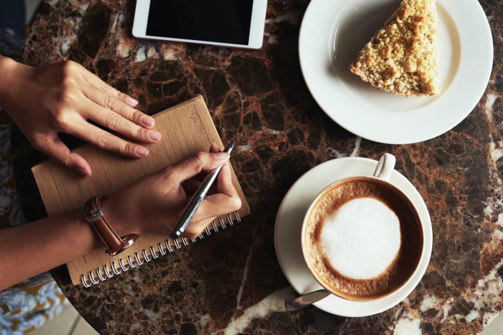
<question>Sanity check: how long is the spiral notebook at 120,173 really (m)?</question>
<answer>0.211 metres or so.</answer>
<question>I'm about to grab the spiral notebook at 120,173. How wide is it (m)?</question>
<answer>Just about 0.141 metres.</answer>
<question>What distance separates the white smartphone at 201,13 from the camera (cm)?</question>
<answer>It's about 60.6 centimetres away.</answer>
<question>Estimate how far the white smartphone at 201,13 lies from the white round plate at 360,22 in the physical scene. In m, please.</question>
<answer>Around 0.173 metres.</answer>
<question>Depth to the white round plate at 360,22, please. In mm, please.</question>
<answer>The white round plate at 360,22 sits about 603 millimetres away.</answer>
